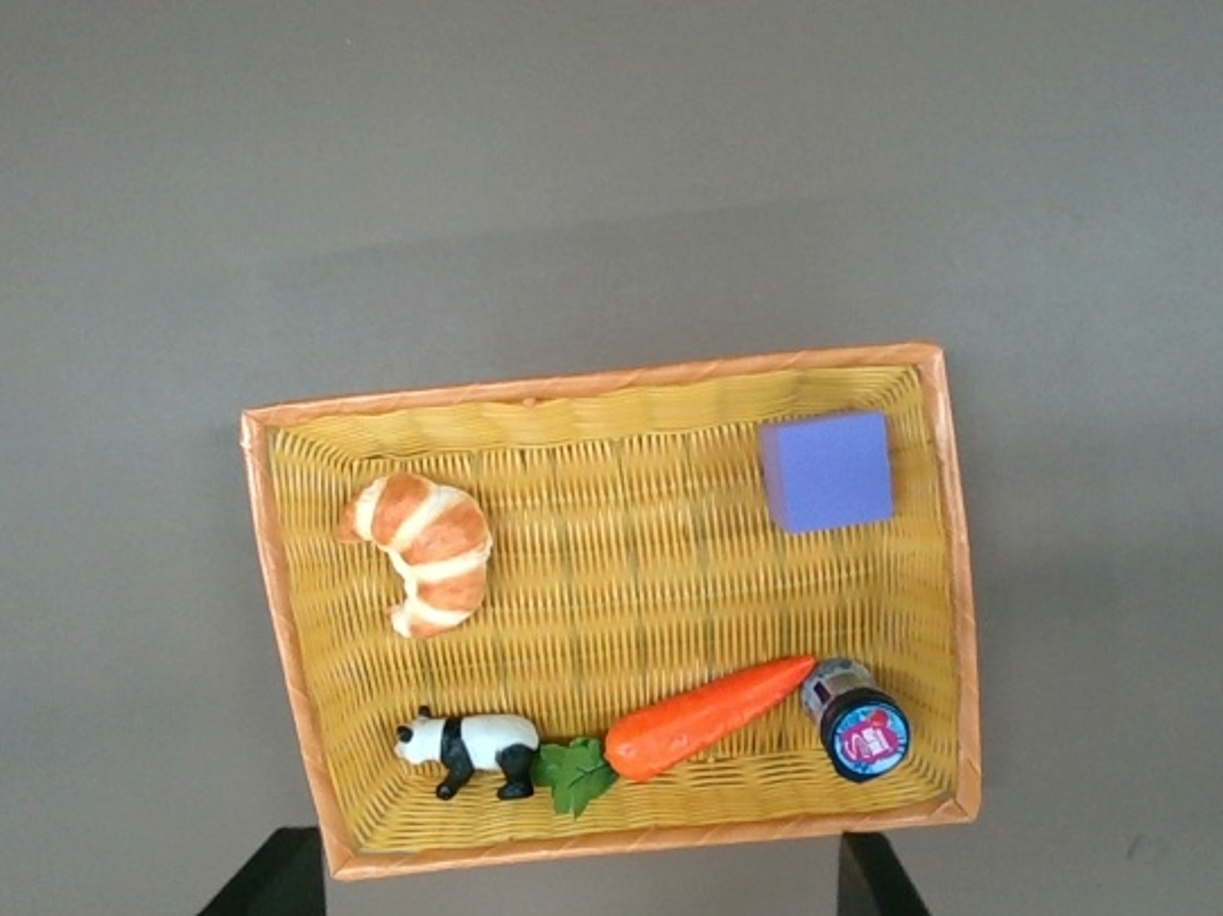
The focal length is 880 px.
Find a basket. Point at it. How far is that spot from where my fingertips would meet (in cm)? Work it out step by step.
Where the fingertips would meet: pixel (580, 883), depth ~ 16.4 cm
Basket: pixel (645, 577), depth ~ 56.2 cm
Forward = object depth - fingertip depth = 56.2 - 16.4 = 39.8 cm
Right of the fingertips ~ 1.7 cm
Down from the fingertips ~ -4.6 cm
Distance = sqrt(forward**2 + right**2 + down**2) = sqrt(39.8**2 + 1.7**2 + (-4.6)**2) = 40.1 cm
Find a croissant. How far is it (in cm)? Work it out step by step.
Position in the image: (430, 525)
Opposite edges: (384, 478), (466, 618)
Apparent size = sqrt((466 - 384)**2 + (618 - 478)**2) = 162 px
Actual size ~ 9.6 cm
Distance = focal length * actual size / apparent size = 880 * 9.6 / 162 = 52.1 cm
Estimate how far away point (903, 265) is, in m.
0.540
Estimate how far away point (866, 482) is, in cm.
49.1
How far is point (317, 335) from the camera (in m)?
0.543
